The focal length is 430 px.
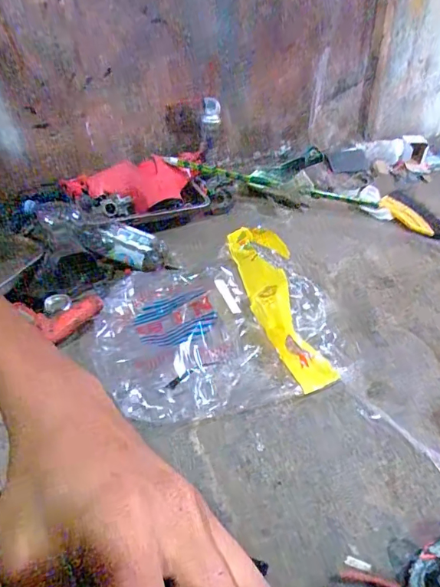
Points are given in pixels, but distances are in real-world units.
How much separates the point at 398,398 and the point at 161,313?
50.6 centimetres

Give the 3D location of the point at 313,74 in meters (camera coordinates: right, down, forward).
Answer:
(0.304, -0.710, 1.400)

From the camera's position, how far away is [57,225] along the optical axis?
1.016 m

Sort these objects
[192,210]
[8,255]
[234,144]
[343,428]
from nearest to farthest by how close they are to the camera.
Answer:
1. [343,428]
2. [8,255]
3. [192,210]
4. [234,144]

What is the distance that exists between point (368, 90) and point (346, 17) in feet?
0.924

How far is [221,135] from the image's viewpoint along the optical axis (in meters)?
1.343

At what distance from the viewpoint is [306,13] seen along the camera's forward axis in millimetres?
1253

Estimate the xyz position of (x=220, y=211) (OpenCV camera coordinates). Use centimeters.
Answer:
(0.2, -23.7, 125.3)

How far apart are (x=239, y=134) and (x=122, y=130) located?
1.305ft

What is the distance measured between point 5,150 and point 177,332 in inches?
30.30

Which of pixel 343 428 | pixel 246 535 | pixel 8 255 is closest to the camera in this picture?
pixel 246 535

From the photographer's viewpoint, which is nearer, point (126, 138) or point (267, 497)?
point (267, 497)

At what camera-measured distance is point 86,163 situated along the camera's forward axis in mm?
1378

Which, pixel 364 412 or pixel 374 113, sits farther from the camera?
pixel 374 113

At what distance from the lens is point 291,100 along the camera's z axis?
143.6 cm

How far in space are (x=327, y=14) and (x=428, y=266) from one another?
0.802 m

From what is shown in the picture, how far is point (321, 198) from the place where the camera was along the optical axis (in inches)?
50.97

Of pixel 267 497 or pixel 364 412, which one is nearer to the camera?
pixel 267 497

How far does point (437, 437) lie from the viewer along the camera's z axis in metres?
0.773

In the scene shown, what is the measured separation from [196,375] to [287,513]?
10.74 inches

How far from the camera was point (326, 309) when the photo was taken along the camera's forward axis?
970mm

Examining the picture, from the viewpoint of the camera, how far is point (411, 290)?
1.089 m

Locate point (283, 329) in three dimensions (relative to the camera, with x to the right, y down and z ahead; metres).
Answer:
(0.131, 0.074, 0.880)
